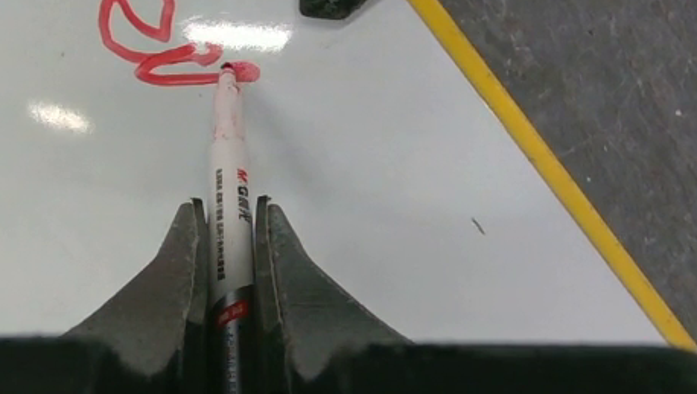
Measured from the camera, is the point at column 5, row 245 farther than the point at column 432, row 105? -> yep
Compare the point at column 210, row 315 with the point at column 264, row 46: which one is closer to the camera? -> the point at column 210, row 315
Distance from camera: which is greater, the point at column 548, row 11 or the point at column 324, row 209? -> the point at column 548, row 11
